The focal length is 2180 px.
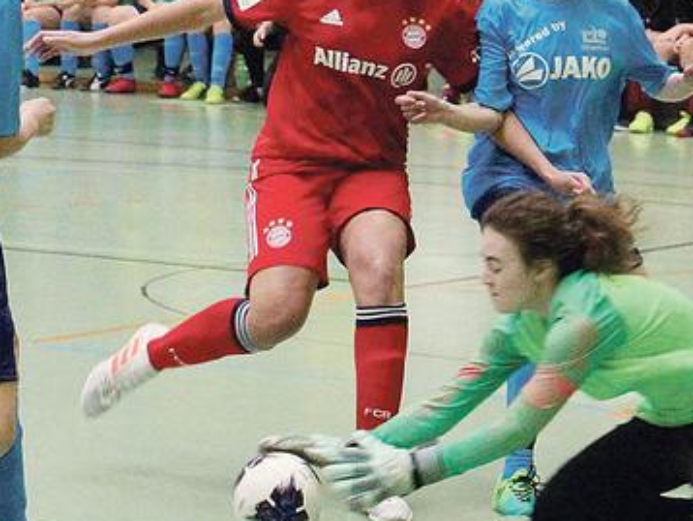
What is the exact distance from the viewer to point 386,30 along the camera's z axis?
5.62 metres

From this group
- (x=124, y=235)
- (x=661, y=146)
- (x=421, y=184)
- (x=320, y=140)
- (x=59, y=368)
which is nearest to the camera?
(x=320, y=140)

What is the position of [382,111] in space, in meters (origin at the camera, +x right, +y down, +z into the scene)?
(0.09, -0.39, 5.68)

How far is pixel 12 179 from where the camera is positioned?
11821 millimetres

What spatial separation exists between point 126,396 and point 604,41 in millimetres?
1681

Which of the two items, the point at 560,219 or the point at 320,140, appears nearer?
the point at 560,219

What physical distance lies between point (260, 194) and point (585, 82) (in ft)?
2.97

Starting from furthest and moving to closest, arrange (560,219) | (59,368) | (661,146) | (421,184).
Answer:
(661,146) → (421,184) → (59,368) → (560,219)

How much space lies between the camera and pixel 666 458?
4995 mm

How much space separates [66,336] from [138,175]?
498 cm

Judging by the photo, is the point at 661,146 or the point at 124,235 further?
the point at 661,146

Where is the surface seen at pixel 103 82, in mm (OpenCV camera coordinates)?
(-2122, -1556, 19075)

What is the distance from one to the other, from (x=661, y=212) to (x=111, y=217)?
9.74 ft

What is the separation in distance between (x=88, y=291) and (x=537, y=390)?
3874 millimetres

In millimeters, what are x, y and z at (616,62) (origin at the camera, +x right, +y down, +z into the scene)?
(714, -522, 5758)

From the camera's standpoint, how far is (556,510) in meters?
5.01

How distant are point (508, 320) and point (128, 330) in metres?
2.83

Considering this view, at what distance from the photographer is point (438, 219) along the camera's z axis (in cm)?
1088

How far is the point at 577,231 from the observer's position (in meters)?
4.79

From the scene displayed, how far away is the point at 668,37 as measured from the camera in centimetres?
1461

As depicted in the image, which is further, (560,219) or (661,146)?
(661,146)

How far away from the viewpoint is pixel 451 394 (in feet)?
16.2

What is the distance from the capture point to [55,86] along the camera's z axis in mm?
19299
